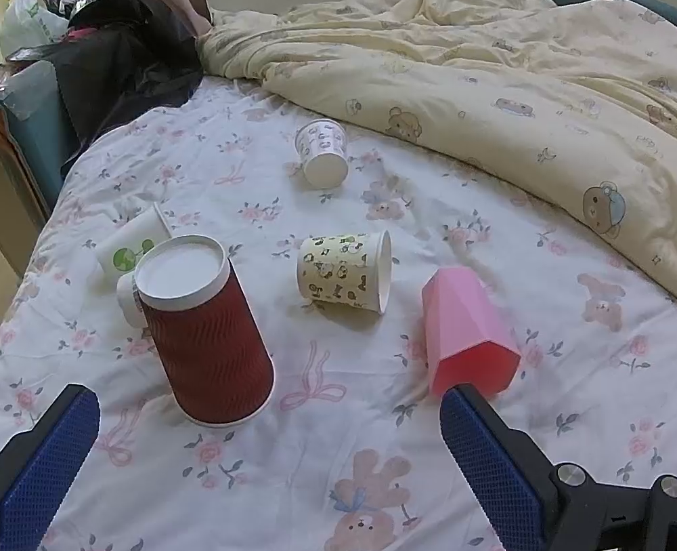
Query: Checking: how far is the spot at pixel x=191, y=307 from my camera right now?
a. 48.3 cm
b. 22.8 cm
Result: b. 22.8 cm
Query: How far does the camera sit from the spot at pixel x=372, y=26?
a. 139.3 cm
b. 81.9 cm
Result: b. 81.9 cm
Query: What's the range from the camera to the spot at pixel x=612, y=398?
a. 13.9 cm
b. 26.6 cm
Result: b. 26.6 cm
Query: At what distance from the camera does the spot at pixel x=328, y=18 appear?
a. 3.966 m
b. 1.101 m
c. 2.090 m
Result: b. 1.101 m
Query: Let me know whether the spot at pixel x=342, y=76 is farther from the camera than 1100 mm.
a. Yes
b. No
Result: b. No
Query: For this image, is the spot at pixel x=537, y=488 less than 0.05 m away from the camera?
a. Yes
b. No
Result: b. No
